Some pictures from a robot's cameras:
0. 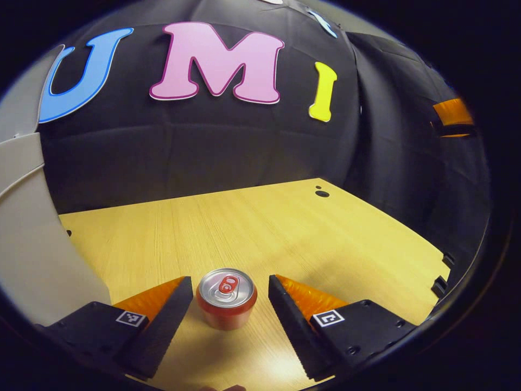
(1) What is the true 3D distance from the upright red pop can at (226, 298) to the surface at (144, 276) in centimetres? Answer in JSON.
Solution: {"result_cm": 22.2}
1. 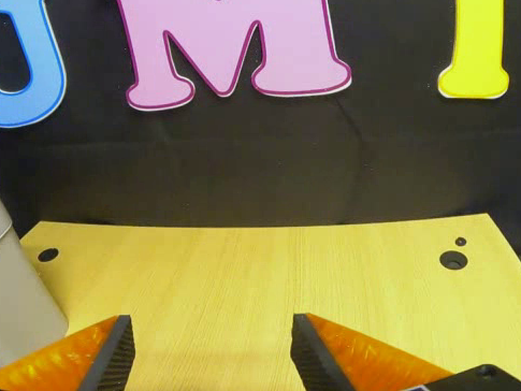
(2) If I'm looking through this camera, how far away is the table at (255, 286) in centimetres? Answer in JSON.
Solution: {"result_cm": 56.8}
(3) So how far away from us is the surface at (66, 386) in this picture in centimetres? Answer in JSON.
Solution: {"result_cm": 7.9}
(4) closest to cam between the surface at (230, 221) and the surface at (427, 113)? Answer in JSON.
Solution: {"result": "surface at (427, 113)"}
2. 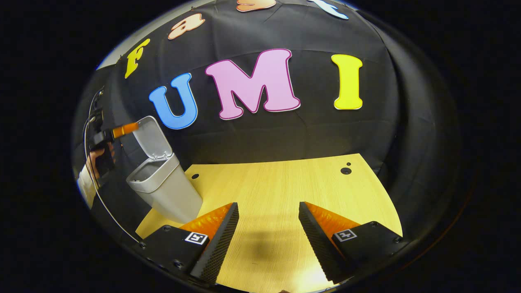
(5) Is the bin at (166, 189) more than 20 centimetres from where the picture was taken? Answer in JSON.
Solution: {"result": true}
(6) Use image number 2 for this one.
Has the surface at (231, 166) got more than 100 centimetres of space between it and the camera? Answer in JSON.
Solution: {"result": false}
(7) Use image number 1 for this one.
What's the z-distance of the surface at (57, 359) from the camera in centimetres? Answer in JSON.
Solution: {"result_cm": 9.4}
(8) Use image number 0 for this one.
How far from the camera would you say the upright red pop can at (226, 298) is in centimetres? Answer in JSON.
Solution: {"result_cm": 13.4}
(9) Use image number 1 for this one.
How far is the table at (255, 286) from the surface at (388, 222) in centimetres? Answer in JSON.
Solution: {"result_cm": 31.3}
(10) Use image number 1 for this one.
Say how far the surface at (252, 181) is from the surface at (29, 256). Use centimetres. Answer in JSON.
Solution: {"result_cm": 54.6}
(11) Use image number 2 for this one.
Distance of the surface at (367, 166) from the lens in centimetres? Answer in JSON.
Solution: {"result_cm": 49.7}
